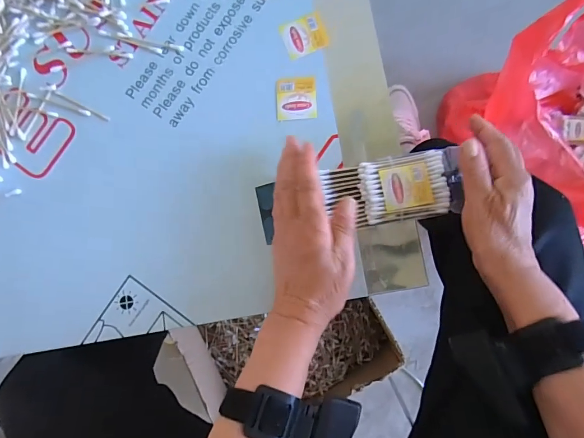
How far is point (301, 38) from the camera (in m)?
0.385
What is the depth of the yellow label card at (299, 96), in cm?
38.0
